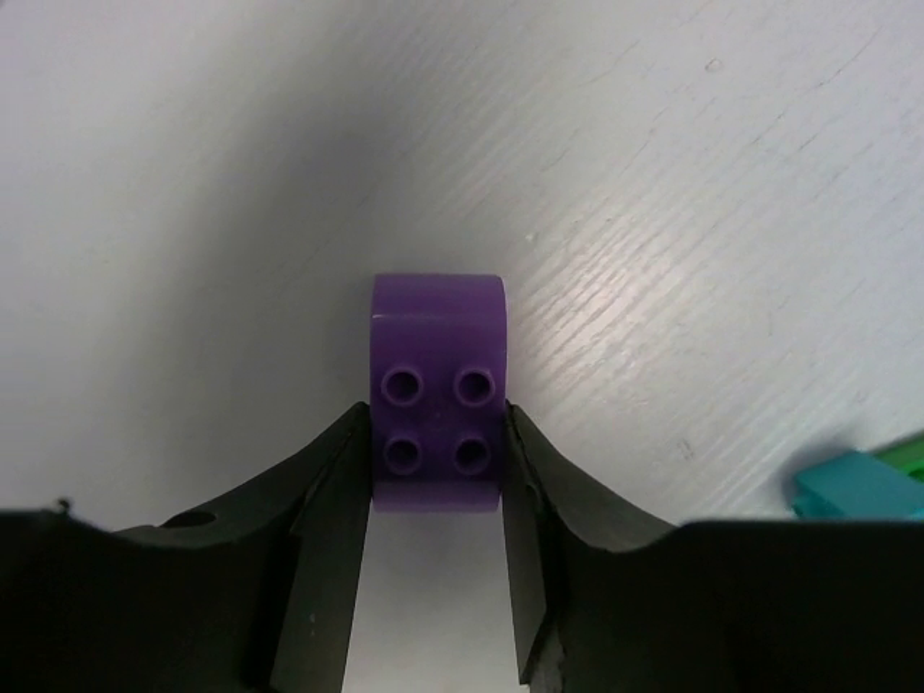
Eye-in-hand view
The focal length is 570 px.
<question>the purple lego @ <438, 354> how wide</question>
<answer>30 millimeters</answer>
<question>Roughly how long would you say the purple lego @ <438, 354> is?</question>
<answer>56 millimeters</answer>
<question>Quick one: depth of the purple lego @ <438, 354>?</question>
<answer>128 millimeters</answer>
